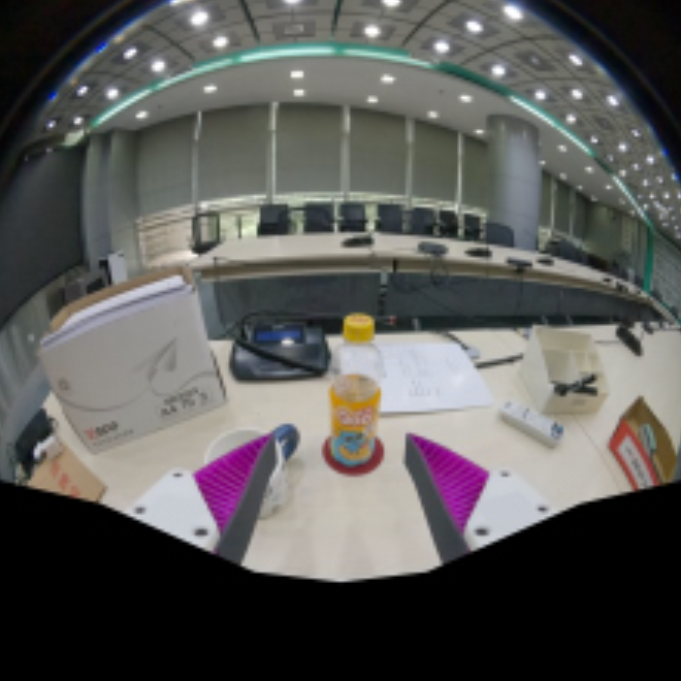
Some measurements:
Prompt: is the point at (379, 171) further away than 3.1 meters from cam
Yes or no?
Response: yes

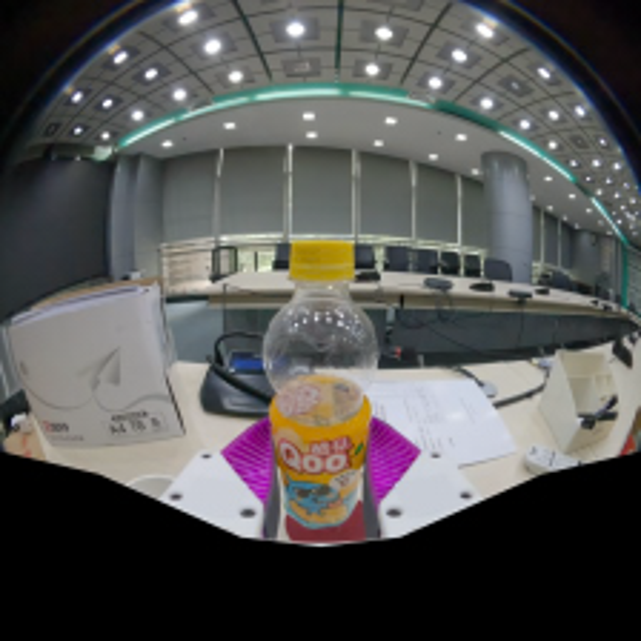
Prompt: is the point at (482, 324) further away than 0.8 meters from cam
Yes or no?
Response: yes

